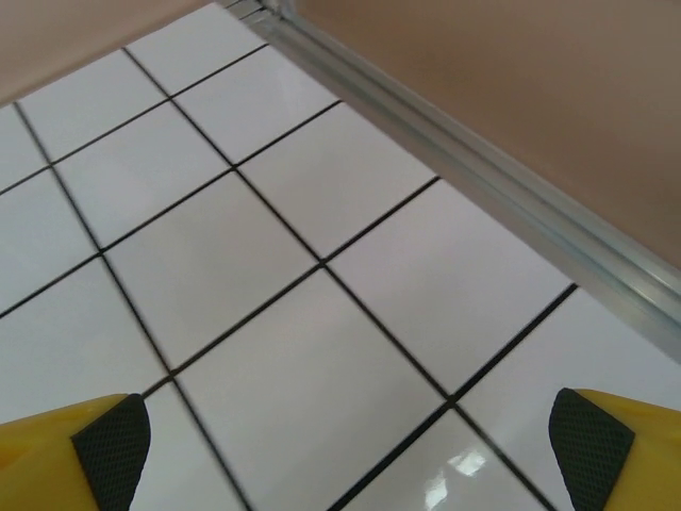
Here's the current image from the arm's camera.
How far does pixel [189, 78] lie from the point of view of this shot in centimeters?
approximately 34.3 centimetres
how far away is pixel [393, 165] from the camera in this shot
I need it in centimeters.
approximately 27.5 centimetres
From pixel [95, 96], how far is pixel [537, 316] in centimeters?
approximately 36.8 centimetres
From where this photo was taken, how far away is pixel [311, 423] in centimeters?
approximately 19.9 centimetres
